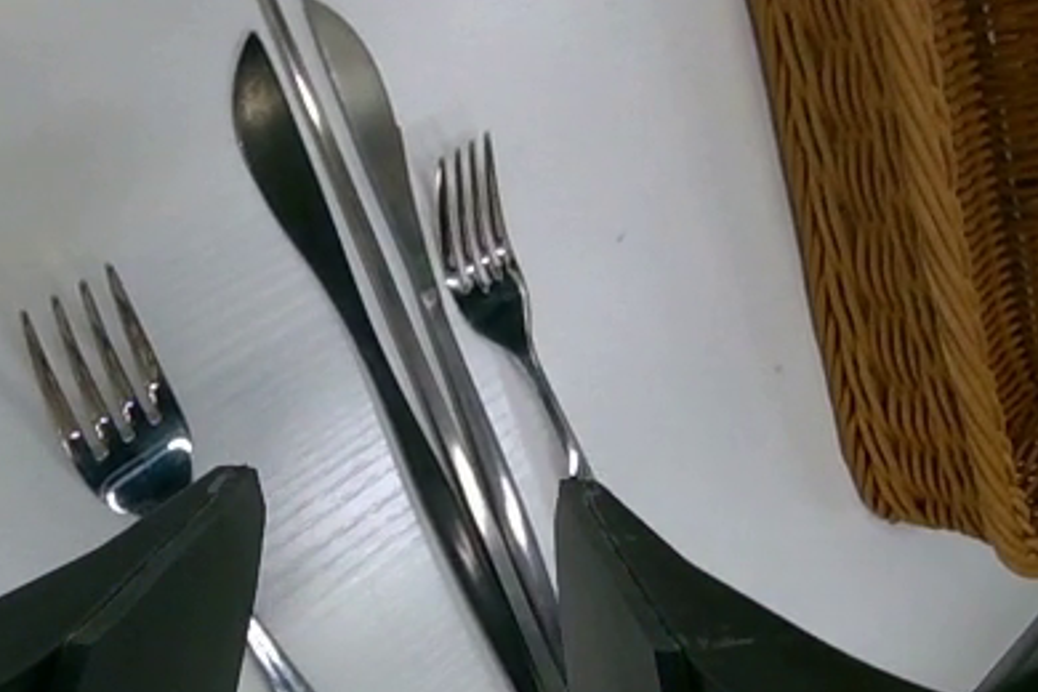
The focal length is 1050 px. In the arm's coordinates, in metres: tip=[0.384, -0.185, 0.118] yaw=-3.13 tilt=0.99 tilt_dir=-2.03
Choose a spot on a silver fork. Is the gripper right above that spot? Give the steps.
Silver fork: at (131, 456)
Spot straight below the gripper: (155, 434)
Error right in the picture: about -0.006 m
Error up in the picture: about -0.004 m
Picture right, in the arm's axes = (cos(yaw), sin(yaw)) = (cos(-3.13), sin(-3.13)) = (-1.000, -0.012)
Picture up, in the arm's axes = (-sin(yaw), cos(yaw)) = (0.012, -1.000)
Move = error right * picture right + error up * picture up = -0.006 * (-1.000, -0.012) + (-0.004) * (0.012, -1.000) = (0.006, 0.004) m
New position = tip + move = (0.384, -0.185) + (0.006, 0.004) = (0.390, -0.181) m
Length of the move = sqrt(0.006^2 + 0.004^2) = 0.007 m
Lined up (within 0.02 m)? 0.007 < 0.02, so yes
